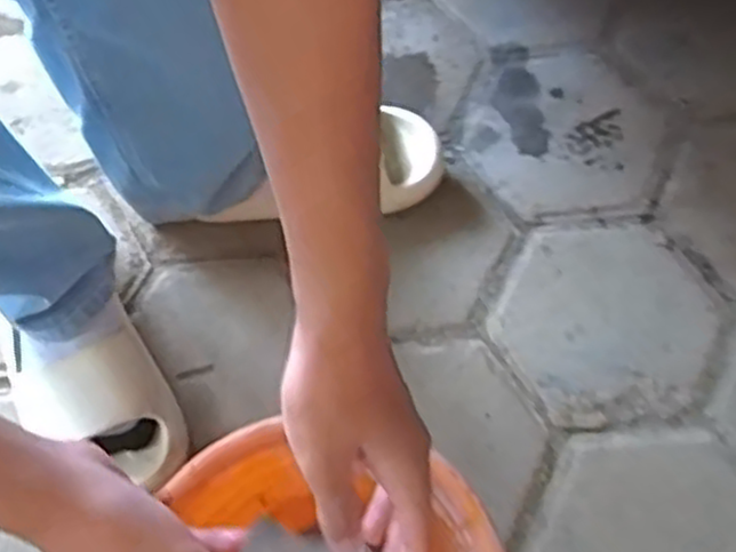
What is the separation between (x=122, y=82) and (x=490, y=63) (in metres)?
0.410

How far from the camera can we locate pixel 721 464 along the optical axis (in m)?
0.652

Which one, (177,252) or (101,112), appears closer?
(101,112)

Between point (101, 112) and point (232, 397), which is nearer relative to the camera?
point (101, 112)

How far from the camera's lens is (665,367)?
688 millimetres

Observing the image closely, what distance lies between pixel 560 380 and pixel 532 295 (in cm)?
8.3

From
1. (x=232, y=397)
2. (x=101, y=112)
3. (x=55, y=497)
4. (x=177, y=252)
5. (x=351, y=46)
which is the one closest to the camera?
(x=351, y=46)

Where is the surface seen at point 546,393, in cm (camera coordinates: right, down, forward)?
(15.2, 10.0, 69.2)

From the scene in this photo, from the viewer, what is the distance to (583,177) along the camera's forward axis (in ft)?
2.587

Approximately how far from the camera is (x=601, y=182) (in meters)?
0.784

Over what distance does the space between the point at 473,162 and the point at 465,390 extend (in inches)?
9.27

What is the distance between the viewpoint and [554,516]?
2.137ft

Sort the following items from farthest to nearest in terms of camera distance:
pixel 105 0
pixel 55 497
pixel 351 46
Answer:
pixel 105 0, pixel 55 497, pixel 351 46

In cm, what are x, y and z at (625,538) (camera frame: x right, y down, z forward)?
(20.1, 20.5, 63.2)

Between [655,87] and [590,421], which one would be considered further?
[655,87]

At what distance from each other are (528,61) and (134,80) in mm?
433

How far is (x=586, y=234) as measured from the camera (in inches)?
30.20

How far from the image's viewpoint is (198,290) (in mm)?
769

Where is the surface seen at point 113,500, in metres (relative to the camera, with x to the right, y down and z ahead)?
(-0.116, 0.103, 0.385)

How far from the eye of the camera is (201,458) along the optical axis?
1.789ft

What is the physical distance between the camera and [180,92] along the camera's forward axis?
0.601 metres

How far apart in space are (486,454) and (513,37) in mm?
455

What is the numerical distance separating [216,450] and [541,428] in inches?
11.01
